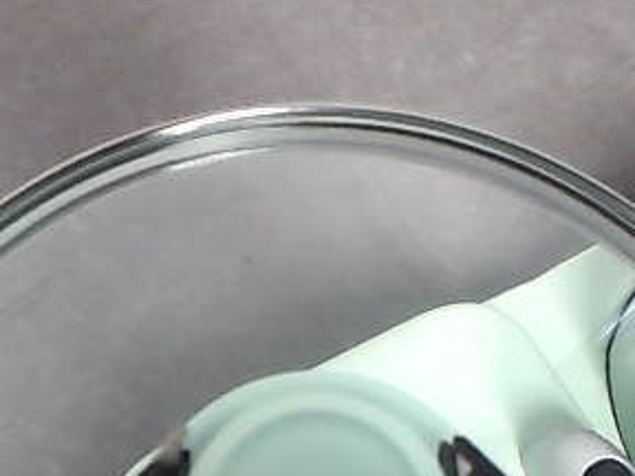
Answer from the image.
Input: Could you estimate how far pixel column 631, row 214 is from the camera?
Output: Approximately 16.6 centimeters
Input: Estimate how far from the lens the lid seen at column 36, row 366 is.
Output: Approximately 42.7 centimeters
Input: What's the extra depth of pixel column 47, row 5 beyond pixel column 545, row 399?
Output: Approximately 18.1 centimeters
